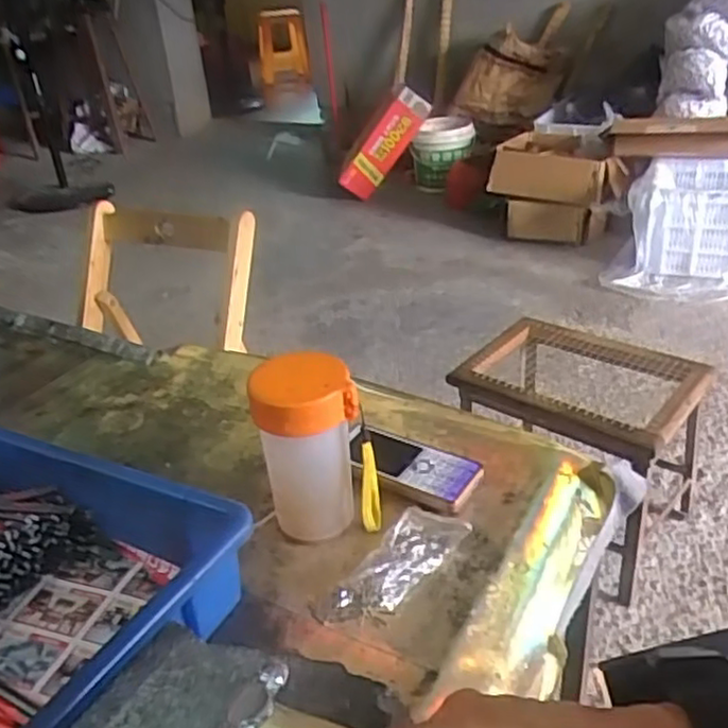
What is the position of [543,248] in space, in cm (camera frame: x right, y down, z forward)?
(58.2, -37.2, 237.0)

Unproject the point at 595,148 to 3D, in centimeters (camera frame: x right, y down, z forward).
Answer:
(74.1, -69.0, 234.3)

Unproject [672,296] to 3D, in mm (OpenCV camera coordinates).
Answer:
(859, -188, 2041)

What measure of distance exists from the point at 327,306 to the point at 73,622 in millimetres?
1688

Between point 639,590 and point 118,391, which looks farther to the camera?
point 639,590

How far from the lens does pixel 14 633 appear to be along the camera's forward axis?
1.600ft

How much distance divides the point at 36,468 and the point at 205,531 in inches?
6.15

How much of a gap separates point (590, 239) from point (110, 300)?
1667 mm

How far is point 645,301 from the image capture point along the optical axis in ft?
6.614

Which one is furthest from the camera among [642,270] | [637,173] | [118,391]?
[637,173]

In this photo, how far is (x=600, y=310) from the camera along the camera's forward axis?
1974 mm

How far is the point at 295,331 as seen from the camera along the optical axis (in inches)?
79.78

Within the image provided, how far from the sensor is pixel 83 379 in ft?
2.545

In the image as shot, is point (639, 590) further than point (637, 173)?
No

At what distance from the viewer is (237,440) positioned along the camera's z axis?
26.16 inches

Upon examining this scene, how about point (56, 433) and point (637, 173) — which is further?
point (637, 173)

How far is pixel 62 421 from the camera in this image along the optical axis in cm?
69.9

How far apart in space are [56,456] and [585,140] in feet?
7.531

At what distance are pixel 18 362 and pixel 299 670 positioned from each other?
0.592m

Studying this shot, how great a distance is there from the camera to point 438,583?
1.671 feet

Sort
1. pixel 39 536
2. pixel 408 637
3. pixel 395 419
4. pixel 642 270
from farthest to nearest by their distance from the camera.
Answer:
pixel 642 270 > pixel 395 419 > pixel 39 536 > pixel 408 637

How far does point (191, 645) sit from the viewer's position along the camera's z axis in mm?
407

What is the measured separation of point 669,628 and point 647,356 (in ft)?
1.373
